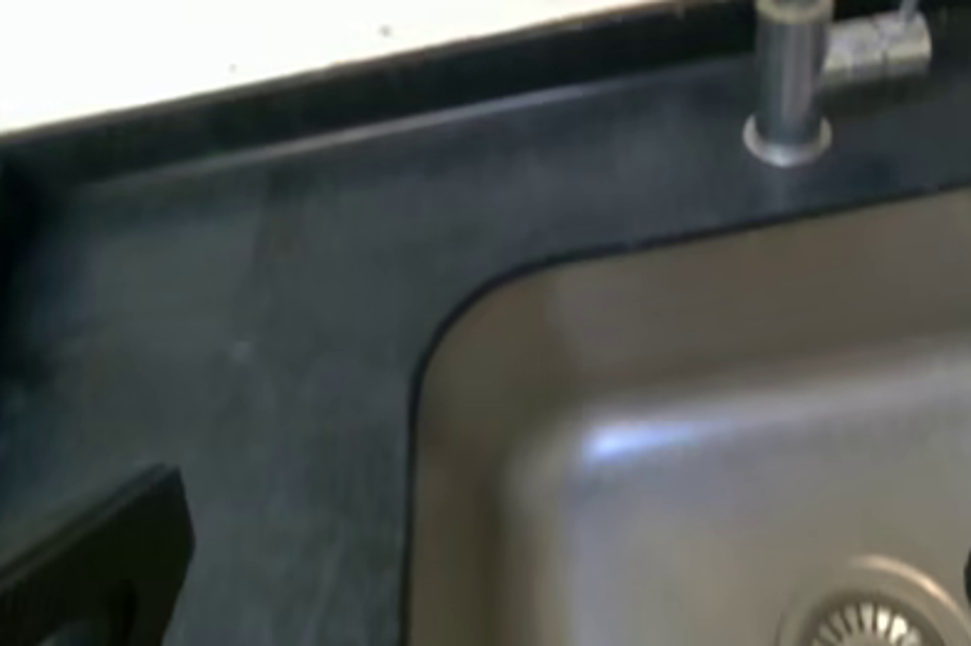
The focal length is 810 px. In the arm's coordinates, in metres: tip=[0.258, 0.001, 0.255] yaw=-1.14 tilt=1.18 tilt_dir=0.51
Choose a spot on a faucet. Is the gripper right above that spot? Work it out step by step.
Faucet: pixel (816, 55)
Going straight down, the gripper lands: below the image
Error right in the image ≈ 0.080 m
Error up in the image ≈ 0.297 m
Image right, in the arm's axes = (cos(yaw), sin(yaw)) = (cos(-1.14), sin(-1.14)) = (0.418, -0.909)
Image up, in the arm's axes = (-sin(yaw), cos(yaw)) = (0.909, 0.418)
Move = error right · image right + error up · image up = 0.080 · (0.418, -0.909) + 0.297 · (0.909, 0.418) = (0.303, 0.051) m
Target = tip + move = (0.258, 0.001) + (0.303, 0.051) = (0.561, 0.052) m
Length of the move = √(0.303² + 0.051²) = 0.307 m
Lined up (within 0.02 m)? 0.307 ≥ 0.02, so no
